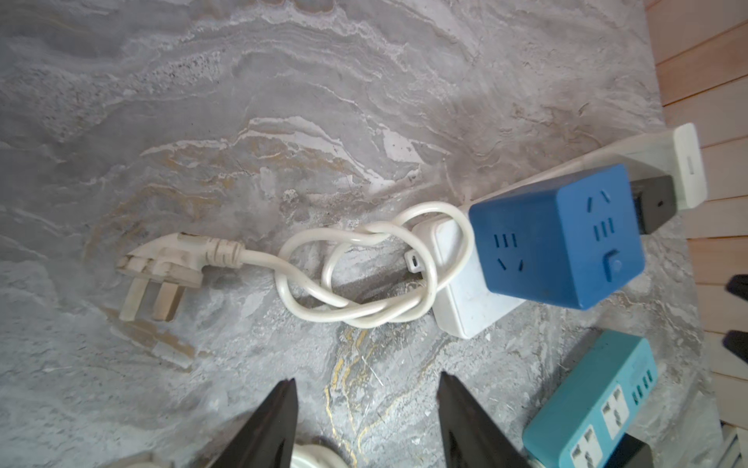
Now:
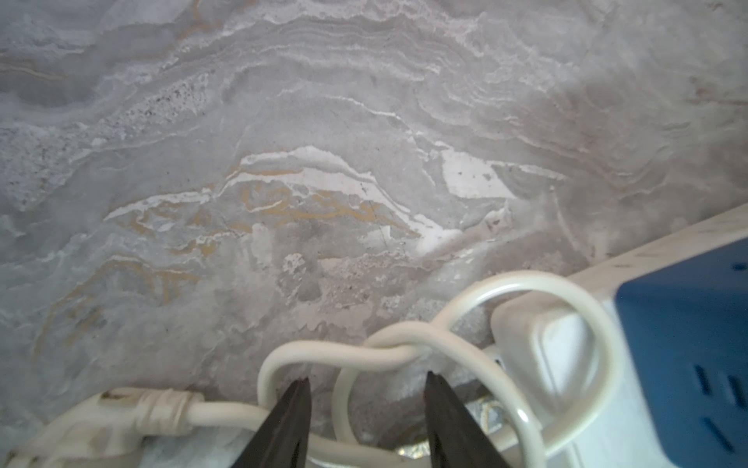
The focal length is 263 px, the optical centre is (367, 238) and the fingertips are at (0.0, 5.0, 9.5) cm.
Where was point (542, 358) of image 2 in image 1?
[436, 243]
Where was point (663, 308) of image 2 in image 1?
[484, 211]
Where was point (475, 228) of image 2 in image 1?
[402, 180]
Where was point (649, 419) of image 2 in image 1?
[481, 270]
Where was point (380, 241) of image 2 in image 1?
[346, 184]
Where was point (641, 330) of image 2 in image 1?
[479, 225]
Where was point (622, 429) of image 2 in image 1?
[471, 278]
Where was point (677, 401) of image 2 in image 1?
[490, 255]
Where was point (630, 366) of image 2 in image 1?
[474, 245]
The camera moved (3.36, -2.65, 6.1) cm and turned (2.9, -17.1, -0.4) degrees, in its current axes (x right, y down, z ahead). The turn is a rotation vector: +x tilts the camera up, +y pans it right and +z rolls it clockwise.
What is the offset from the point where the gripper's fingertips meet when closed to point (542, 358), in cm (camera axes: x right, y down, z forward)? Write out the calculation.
Match in image 1: (436, 243)
Lens distortion: small
With the camera's turn undone = (436, 243) rotated by (-2.9, 17.1, 0.4) degrees = (530, 259)
Disparity in y = 259 − 358 = -99 px
Pixels from centre = 259 − 238 = 21 px
Depth = (focal length × move down − pixels from centre × move ahead) / disparity = (263 × (-2.65) − 21 × 6.1) / (-99) = (-696.95 − 128.1) / (-99) = -825.05 / (-99) = 8.3 cm
Right of the camera ≈ 5.6 cm
Down from the camera ≈ 3.6 cm
From the fingertips = (right, down, depth) − fingertips = (5.6, 3.6, 8.3) − (0.0, 5.0, 9.5) = (5.6, -1.4, -1.2) cm
Between the fingers? no
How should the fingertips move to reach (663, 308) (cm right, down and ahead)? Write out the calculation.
Match in image 1: (484, 211)
Lens distortion: small
With the camera's turn undone = (484, 211) rotated by (-2.9, 17.1, 0.4) degrees = (596, 222)
Disparity in y = 222 − 308 = -86 px
Pixels from centre = 222 − 238 = -16 px
Depth = (focal length × move down − pixels from centre × move ahead) / disparity = (263 × (-2.65) − (-16) × 6.1) / (-86) = (-696.95 − (-97.6)) / (-86) = -599.35 / (-86) = 7.0 cm
Right of the camera ≈ 7.9 cm
Down from the camera ≈ 1.7 cm
From the fingertips = (right, down, depth) − fingertips = (7.9, 1.7, 7.0) − (0.0, 5.0, 9.5) = (7.9, -3.3, -2.5) cm
Between the fingers? no
